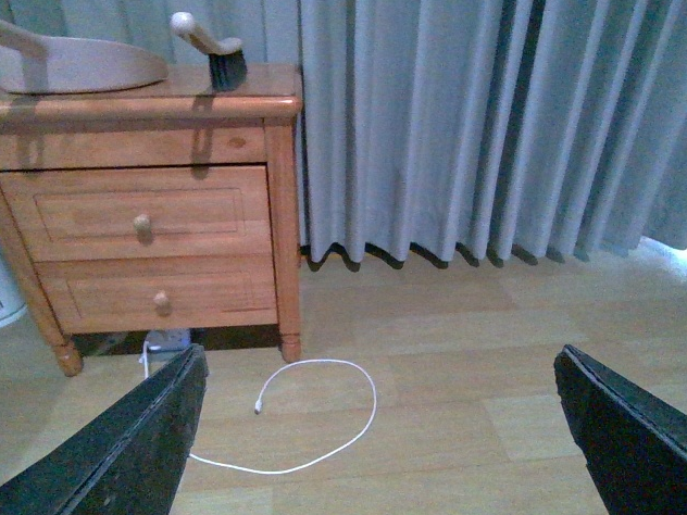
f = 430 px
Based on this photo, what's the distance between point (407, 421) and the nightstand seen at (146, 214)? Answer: Straight-line distance, point (407, 421) to the nightstand seen at (146, 214): 57.3 cm.
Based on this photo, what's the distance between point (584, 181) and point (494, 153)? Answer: Straight-line distance, point (584, 181) to point (494, 153): 24.3 cm.
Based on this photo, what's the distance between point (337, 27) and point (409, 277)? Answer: Straight-line distance, point (337, 27) to point (409, 277): 64.6 cm.
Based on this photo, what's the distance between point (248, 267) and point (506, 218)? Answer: Straight-line distance, point (248, 267) to point (506, 218): 64.1 cm.
